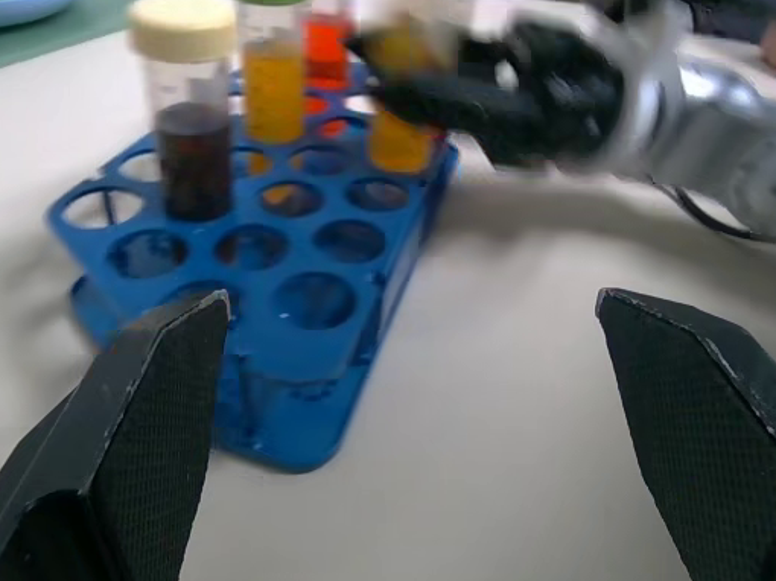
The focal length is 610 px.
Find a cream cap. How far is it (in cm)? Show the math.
Location: (175, 28)
Endpoints: (130, 28), (235, 28)
Span in the image = 235 - 130 = 105 px
Real span ≈ 3.3 cm
Depth = focal length · real span / span in the image = 610 · 3.3 / 105 = 19.2 cm
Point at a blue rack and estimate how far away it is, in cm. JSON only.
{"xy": [315, 250], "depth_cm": 22.5}
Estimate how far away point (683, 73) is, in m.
0.275
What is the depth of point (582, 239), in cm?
31.8
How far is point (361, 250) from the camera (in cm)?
23.7
